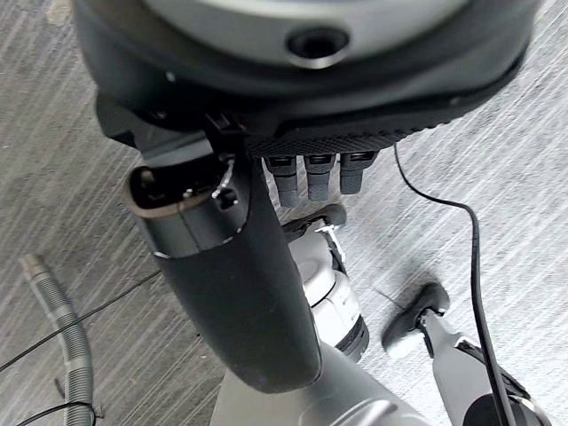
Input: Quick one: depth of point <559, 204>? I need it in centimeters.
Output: 55.7 cm
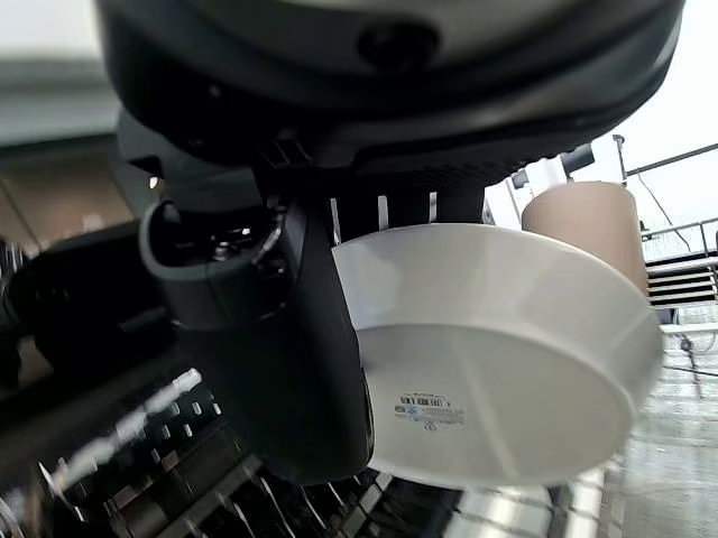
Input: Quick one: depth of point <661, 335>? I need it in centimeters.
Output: 11.7 cm
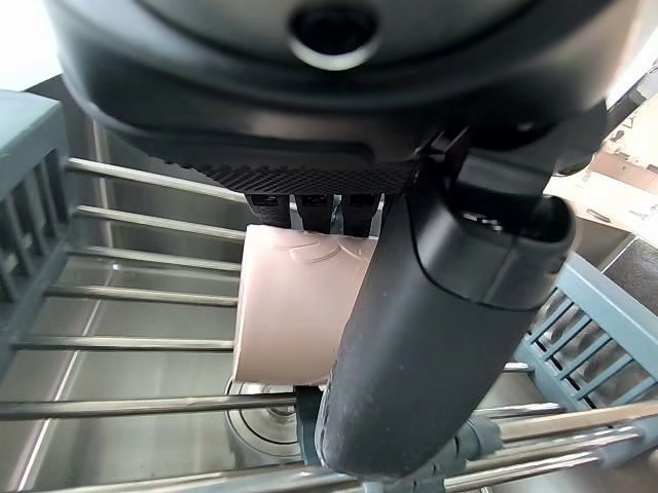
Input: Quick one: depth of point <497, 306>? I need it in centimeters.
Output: 6.9 cm
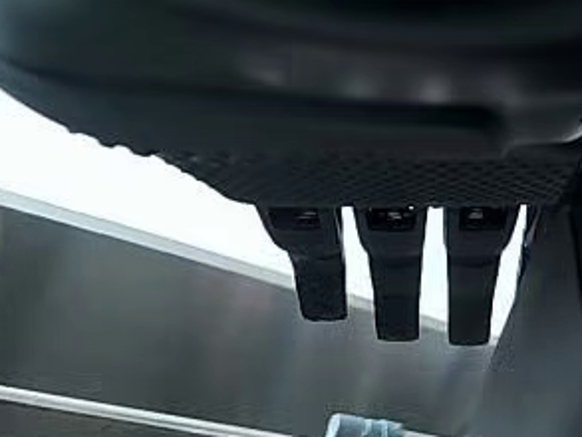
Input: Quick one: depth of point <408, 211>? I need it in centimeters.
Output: 10.5 cm
